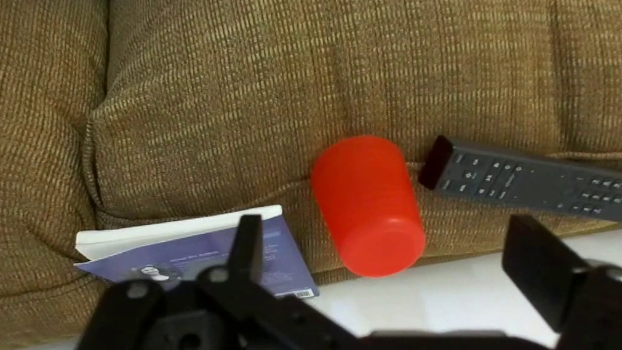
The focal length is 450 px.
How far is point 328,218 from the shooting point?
1.072ft

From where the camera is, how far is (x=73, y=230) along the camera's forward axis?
1.153ft

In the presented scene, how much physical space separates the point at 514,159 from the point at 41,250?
0.366m

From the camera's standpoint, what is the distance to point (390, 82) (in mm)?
341

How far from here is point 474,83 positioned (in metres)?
0.344

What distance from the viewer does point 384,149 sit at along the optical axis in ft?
1.096

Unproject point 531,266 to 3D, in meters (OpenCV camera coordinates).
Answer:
(0.069, 0.029, 0.144)

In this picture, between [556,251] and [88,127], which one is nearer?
[556,251]

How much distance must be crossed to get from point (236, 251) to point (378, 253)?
184 mm

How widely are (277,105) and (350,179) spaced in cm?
8.0

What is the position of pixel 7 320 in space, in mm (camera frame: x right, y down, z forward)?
(-256, 123, 369)

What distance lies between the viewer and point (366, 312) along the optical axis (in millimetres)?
503

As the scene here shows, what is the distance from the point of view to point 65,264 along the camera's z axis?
35.5cm

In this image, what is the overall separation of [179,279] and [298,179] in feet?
0.458

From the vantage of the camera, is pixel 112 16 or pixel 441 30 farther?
pixel 112 16

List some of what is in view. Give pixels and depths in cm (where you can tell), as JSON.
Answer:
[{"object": "cup", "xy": [364, 197], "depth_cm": 29.7}, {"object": "dark remote", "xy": [540, 178], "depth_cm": 35.2}, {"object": "purple book", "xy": [208, 256]}]

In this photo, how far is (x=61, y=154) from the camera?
0.362m
